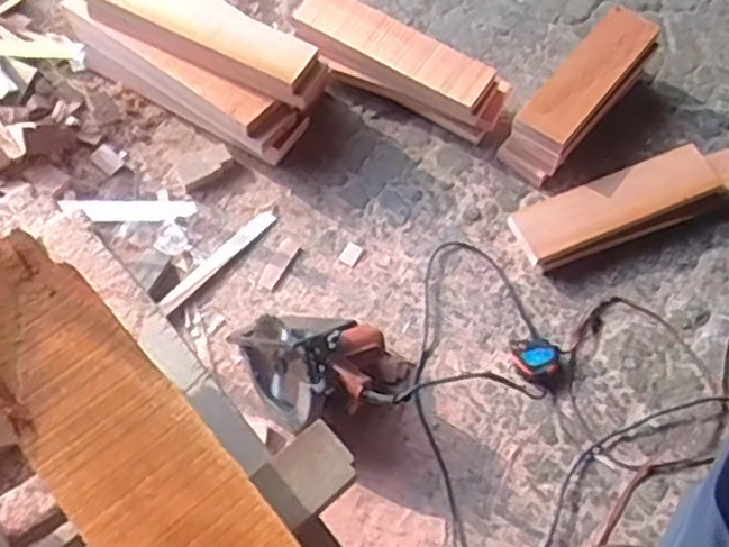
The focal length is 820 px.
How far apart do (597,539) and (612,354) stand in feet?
1.109

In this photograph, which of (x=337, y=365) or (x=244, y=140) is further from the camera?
(x=244, y=140)

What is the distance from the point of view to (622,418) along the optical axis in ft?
4.799

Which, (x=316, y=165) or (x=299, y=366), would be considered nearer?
(x=299, y=366)

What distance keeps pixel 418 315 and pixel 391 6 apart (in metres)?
0.769

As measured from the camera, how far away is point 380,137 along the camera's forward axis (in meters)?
1.715

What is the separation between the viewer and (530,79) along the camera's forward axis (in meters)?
1.796

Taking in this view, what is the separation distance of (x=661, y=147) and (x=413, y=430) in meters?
0.827

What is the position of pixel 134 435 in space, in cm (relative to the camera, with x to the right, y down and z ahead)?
(-17.5, 12.3, 63.2)

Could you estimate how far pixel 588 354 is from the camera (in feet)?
4.960

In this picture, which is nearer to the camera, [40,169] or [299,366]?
[299,366]

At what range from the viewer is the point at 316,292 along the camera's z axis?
60.39 inches

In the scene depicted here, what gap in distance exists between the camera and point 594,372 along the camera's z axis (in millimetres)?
1498

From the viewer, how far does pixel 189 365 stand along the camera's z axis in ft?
2.448

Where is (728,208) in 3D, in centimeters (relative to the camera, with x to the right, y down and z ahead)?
(74.0, -13.3, 165.2)

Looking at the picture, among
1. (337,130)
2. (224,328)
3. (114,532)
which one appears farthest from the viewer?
(337,130)

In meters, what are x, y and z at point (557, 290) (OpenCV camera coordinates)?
(0.370, 0.032, 1.566)

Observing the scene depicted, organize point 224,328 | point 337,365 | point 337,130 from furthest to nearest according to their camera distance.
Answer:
point 337,130 > point 224,328 > point 337,365

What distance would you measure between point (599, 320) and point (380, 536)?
1.882 ft

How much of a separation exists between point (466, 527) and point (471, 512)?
0.084 ft

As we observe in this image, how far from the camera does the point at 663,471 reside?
142.3 cm

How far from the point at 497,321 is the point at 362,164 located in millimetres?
424

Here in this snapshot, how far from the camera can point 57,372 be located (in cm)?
64.5
